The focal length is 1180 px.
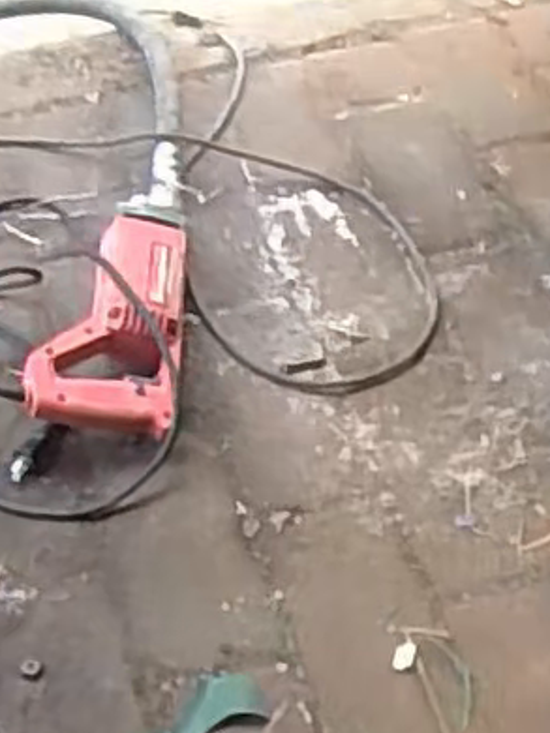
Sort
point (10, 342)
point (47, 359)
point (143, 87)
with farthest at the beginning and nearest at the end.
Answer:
point (143, 87) → point (10, 342) → point (47, 359)

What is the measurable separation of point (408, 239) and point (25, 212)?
0.432 metres

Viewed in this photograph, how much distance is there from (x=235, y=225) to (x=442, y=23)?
1.597 feet

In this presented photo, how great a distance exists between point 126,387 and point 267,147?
0.451 m

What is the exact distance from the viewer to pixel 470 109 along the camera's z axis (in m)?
1.484

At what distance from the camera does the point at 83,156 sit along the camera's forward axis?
1398 millimetres

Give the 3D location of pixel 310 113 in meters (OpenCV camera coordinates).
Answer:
(0.045, -0.324, 1.516)

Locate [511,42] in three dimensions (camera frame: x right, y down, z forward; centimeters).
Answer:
(31.1, -42.9, 157.9)

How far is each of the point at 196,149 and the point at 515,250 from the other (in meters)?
0.377

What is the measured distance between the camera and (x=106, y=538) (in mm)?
1054

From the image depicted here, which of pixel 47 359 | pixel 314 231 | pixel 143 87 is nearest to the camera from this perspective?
pixel 47 359

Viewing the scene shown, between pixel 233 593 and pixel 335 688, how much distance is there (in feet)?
0.395

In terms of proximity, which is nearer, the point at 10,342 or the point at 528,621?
the point at 528,621

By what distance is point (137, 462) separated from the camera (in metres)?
1.106

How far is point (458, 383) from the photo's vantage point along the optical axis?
1177mm

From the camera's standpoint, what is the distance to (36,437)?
1.110 meters

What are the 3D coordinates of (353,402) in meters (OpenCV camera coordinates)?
(0.076, 0.035, 1.155)

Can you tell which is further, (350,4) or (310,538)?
(350,4)

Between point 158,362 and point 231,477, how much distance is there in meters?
0.130

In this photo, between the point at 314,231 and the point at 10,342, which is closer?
the point at 10,342

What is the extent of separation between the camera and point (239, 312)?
4.086 ft

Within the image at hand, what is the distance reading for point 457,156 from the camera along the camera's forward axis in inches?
55.80

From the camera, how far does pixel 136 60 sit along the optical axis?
5.034ft
